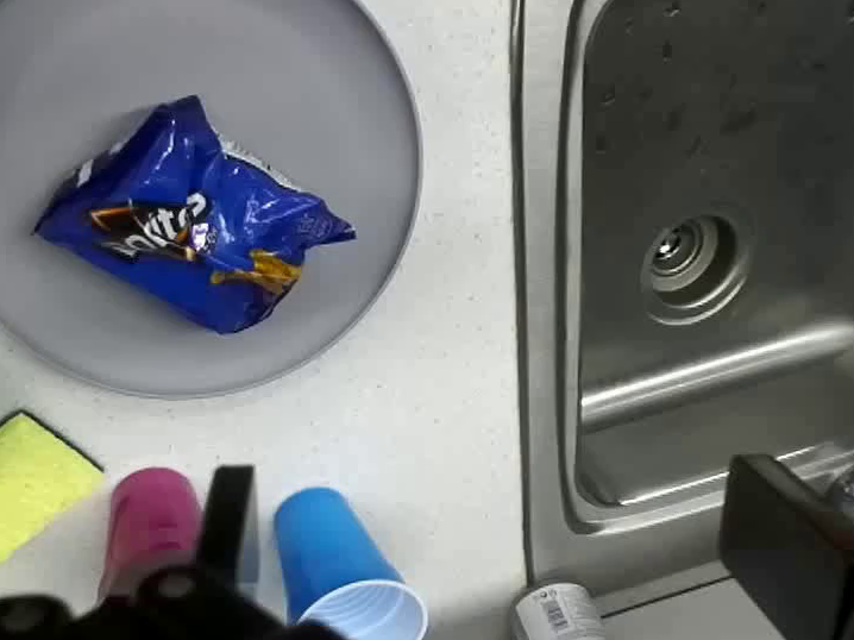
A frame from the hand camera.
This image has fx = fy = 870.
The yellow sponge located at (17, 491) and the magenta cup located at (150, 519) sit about 9 cm from each other.
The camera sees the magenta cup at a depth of 53 cm.
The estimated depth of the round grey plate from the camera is 44 cm.
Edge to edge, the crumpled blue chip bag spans 12 cm.
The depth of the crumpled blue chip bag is 44 cm.
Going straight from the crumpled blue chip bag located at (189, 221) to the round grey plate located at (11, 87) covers 11 cm.
